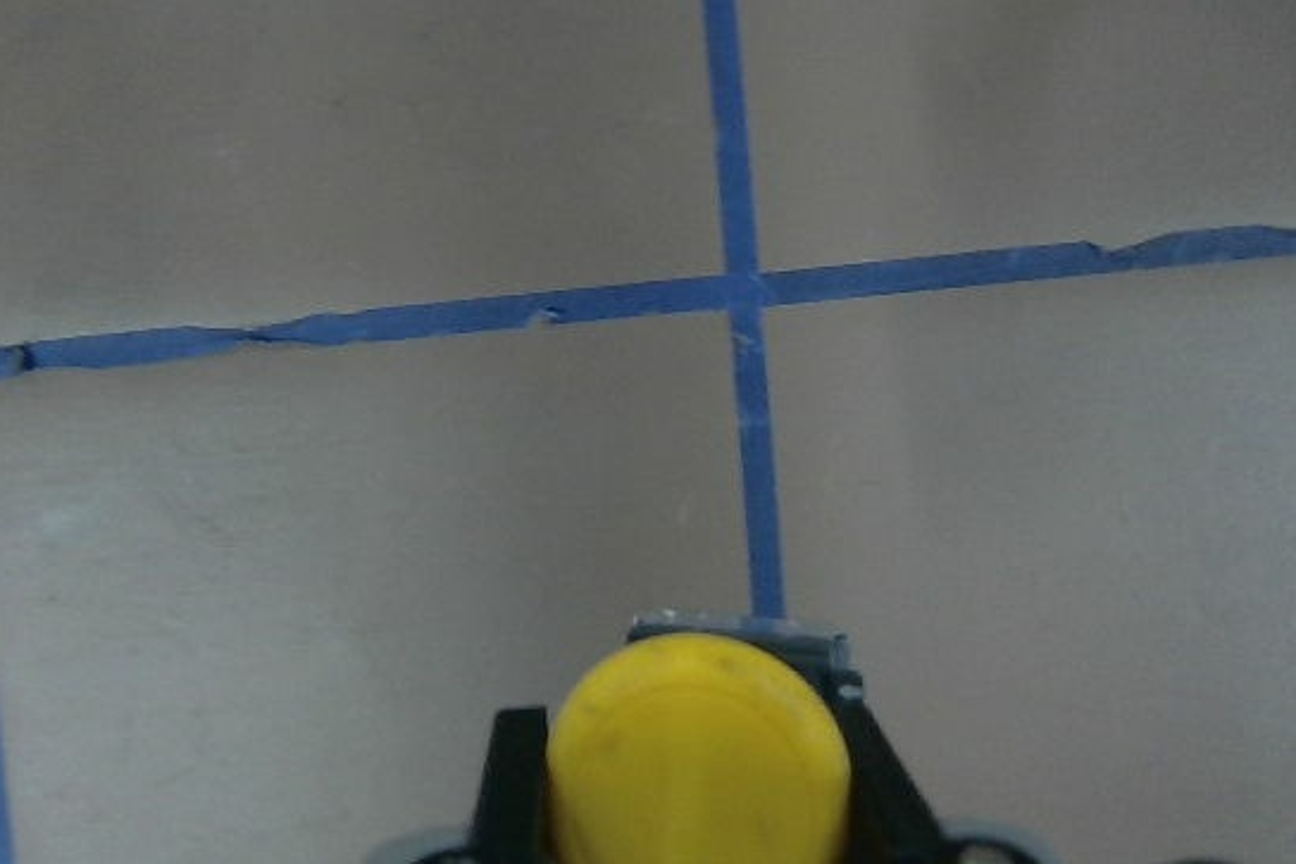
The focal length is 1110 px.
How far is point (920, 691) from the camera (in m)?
0.34
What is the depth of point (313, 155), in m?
0.33
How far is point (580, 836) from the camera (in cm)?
13.4
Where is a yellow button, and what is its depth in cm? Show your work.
Location: (699, 762)
Endpoints: (551, 790), (849, 790)
Span in the image = 849 − 551 = 298 px
Real span ≈ 3.6 cm
Distance from the camera = focal length × real span / span in the image = 1110 × 3.6 / 298 = 13.4 cm
